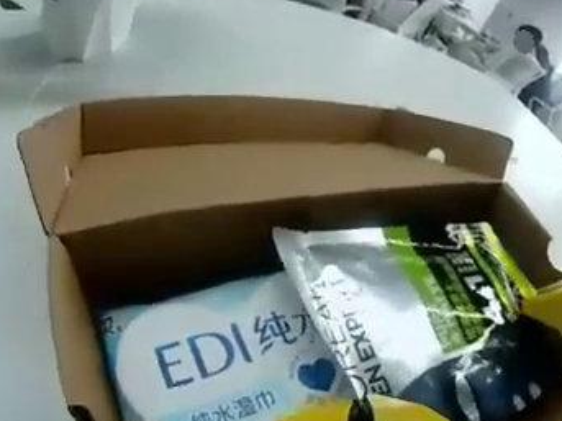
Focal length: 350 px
The surface at 395,339 sits 131 millimeters from the camera.
The distance between the lens and the surface at 539,97 is 2496 millimeters.
distance from the surface at 438,56 to the surface at 395,339 is roughly 1027 millimeters
The surface at 518,102 has a depth from the camera of 934 millimeters.
The camera sees the surface at 554,112 at a depth of 2599 millimeters.
Of the surface at 438,56 and the surface at 226,23, the one in front from the camera's view is the surface at 226,23.
The range from the camera to the surface at 421,148 is 311 millimeters.
